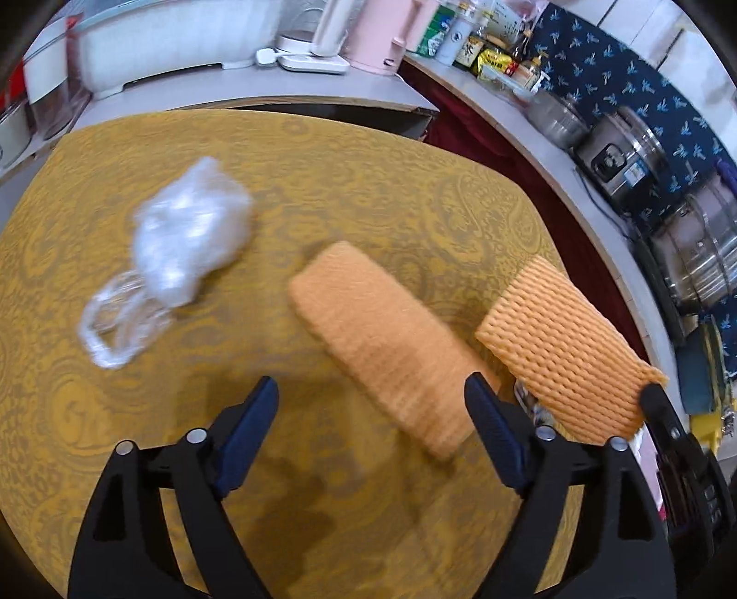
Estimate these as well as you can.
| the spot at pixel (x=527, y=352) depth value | 13.0 cm |
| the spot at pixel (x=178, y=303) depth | 11.9 cm |
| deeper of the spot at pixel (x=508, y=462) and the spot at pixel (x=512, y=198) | the spot at pixel (x=512, y=198) |
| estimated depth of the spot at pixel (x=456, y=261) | 22.7 cm |
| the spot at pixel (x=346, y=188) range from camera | 22.5 cm |
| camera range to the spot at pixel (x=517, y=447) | 6.5 cm |
